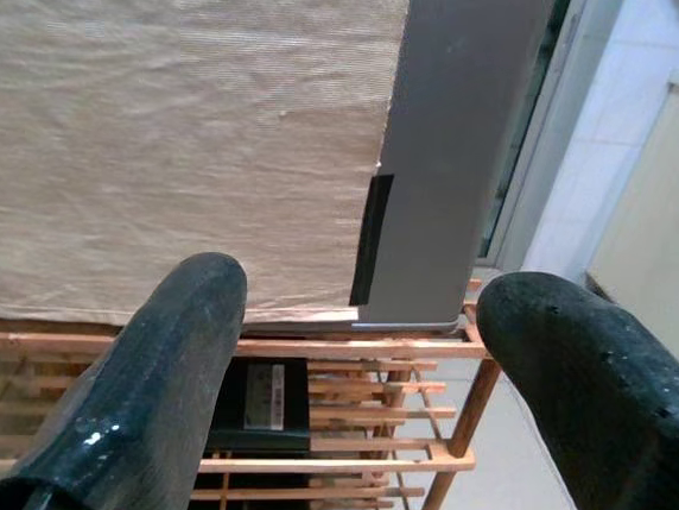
Prompt: Depth ordering question: the cloth-draped fridge seen at (x=189, y=136) in front of the surface at (x=1, y=298) relative to the camera?
Response: Yes.

Prompt: Depth ordering question: the surface at (x=595, y=457) in front of the surface at (x=222, y=238) relative to the camera?
Response: Yes.

Prompt: Depth ordering question: the surface at (x=271, y=407) in front of the surface at (x=299, y=341) relative to the camera?
Response: No.

Prompt: Depth ordering question: the surface at (x=595, y=426) in front of the surface at (x=46, y=269) relative to the camera?
Response: Yes.

Prompt: Estimate the true distance between the surface at (x=595, y=457) and the cloth-draped fridge seen at (x=189, y=136). (Unit: inches)
Response: 12.2

